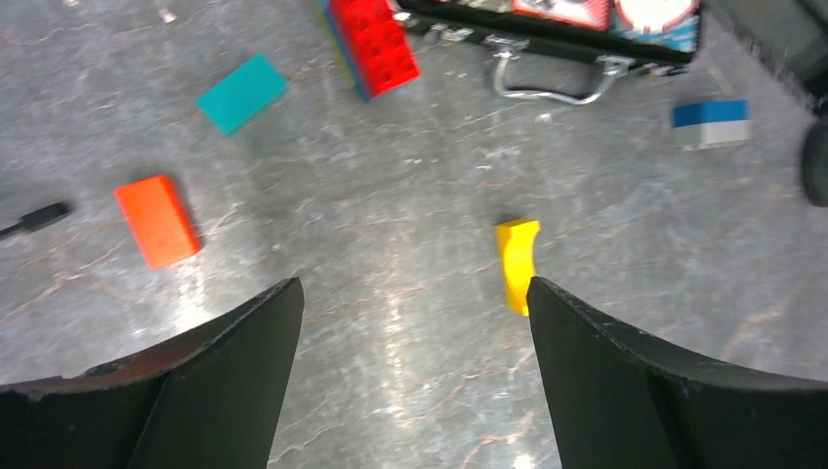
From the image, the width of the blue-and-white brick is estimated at 1.6 inches.
